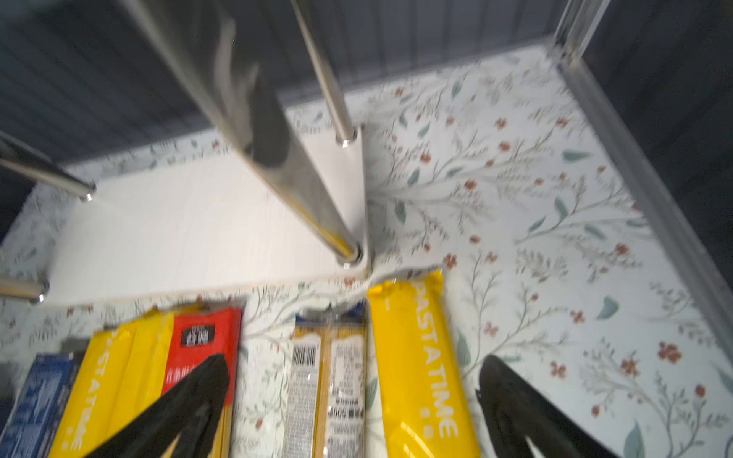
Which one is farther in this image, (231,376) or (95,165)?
(95,165)

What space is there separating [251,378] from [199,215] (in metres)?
0.210

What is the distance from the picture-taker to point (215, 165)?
15.03 inches

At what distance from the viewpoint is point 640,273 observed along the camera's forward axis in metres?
0.264

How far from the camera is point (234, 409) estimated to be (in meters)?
0.305

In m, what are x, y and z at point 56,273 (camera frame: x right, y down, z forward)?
(-0.438, 0.067, 0.375)

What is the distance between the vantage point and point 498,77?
0.412m

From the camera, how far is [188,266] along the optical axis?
0.320 m

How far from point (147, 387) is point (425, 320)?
33.5 cm

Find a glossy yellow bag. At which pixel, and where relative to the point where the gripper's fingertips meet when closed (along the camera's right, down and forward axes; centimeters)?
(416,357), offset (6.2, 7.6, 16.7)

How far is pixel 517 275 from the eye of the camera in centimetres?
29.0

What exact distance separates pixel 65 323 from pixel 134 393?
235 millimetres

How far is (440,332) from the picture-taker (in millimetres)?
267

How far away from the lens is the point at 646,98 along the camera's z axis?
1.027ft

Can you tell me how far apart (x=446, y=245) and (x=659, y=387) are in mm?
213

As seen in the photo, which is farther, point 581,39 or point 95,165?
point 95,165

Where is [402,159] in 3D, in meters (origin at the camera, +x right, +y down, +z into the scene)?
(0.073, -0.093, 0.393)

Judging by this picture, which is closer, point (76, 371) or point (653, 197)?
point (653, 197)
